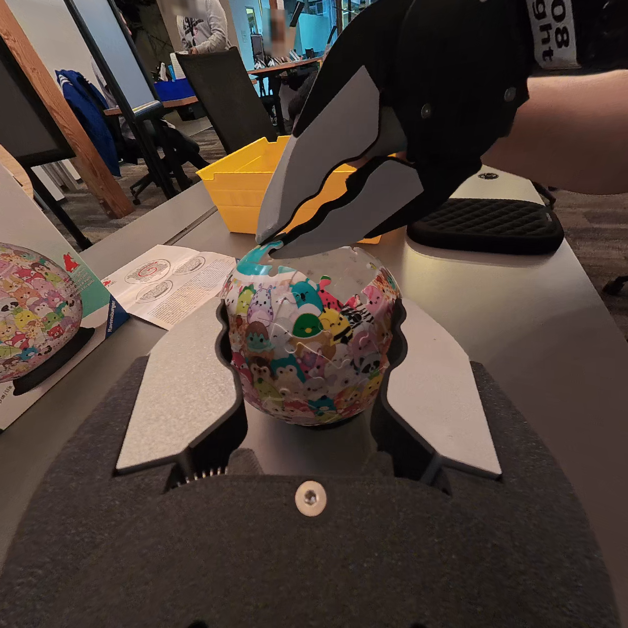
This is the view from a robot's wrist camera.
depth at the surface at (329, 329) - 12.3 cm
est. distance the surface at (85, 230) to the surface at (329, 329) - 332.1 cm
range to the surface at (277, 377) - 13.0 cm
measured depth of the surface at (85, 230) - 250.1 cm
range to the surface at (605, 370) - 20.8 cm
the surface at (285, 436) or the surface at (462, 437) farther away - the surface at (285, 436)
